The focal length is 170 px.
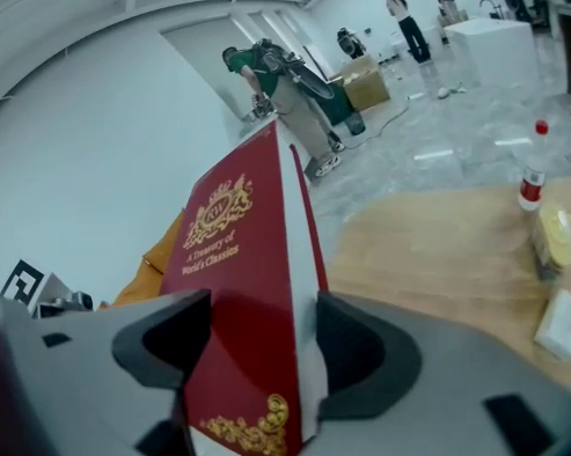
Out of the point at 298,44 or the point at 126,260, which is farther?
the point at 298,44

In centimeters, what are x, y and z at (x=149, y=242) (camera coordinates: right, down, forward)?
(-109.5, 14.9, 119.0)

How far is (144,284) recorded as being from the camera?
1003 millimetres

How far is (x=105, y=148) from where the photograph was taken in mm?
850

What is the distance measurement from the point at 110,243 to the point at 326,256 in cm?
159.9

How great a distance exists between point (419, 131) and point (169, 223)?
236.9 cm

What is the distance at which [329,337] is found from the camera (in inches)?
3.01

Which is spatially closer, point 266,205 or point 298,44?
point 266,205

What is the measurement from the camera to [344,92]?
6.668 feet

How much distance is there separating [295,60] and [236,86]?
0.993 m

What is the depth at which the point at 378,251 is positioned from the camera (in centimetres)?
48.7

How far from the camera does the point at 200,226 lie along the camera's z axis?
130 millimetres

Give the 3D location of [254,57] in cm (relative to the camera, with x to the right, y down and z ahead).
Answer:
(-21.1, -132.4, 96.7)

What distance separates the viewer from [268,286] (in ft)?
0.295

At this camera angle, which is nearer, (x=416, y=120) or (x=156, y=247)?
(x=156, y=247)

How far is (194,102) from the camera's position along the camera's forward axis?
1.305 m

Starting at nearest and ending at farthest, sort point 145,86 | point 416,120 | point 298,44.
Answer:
point 145,86, point 416,120, point 298,44

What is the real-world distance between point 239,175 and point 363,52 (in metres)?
4.718

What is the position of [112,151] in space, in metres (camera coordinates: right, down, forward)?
(-1.339, -0.564, 0.893)

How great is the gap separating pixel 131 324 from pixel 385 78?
14.062 feet

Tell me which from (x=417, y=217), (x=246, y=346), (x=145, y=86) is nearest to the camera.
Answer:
(x=246, y=346)

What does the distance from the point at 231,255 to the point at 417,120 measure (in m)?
2.108

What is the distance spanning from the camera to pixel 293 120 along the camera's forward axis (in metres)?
1.360
